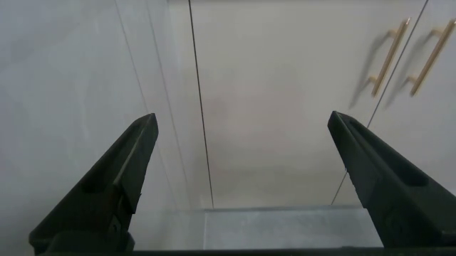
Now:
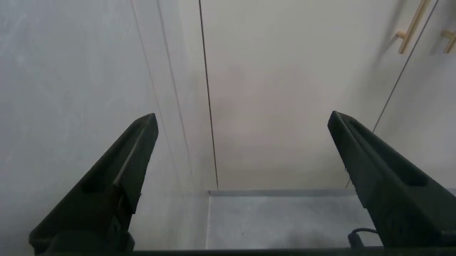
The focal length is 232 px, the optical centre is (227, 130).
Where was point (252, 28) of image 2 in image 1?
[243, 75]
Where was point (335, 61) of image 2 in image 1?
[318, 101]
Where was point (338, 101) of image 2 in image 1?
[322, 133]
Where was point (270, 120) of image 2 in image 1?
[261, 149]
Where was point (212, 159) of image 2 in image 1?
[208, 182]
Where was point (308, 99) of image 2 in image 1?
[295, 131]
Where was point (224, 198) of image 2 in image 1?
[220, 213]
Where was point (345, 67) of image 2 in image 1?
[327, 106]
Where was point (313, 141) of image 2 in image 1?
[301, 166]
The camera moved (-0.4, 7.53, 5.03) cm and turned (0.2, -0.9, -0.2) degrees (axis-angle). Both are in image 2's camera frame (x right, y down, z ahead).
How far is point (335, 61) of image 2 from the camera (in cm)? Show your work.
Match in image 1: (318, 101)
Lens distortion: small
With the camera's turn undone = (318, 101) rotated by (-0.2, 0.9, 0.2) degrees = (322, 102)
Parallax in y = 102 - 61 = 41 px
Pixels from centre = 102 - 130 = -28 px
Depth = (focal length × move down - pixels from centre × move ahead) / parallax = (232 × 7.53 - (-28) × 5.03) / 41 = (1746.96 - (-140.84)) / 41 = 1887.8 / 41 = 46.0 cm
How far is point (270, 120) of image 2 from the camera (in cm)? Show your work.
Match in image 1: (261, 149)
Lens distortion: small
With the camera's turn undone = (261, 149) rotated by (-0.2, 0.9, 0.2) degrees = (265, 150)
Parallax in y = 150 - 120 = 30 px
Pixels from centre = 150 - 130 = 20 px
Depth = (focal length × move down - pixels from centre × move ahead) / parallax = (232 × 7.53 - 20 × 5.03) / 30 = (1746.96 - 100.6) / 30 = 1646.36 / 30 = 54.9 cm
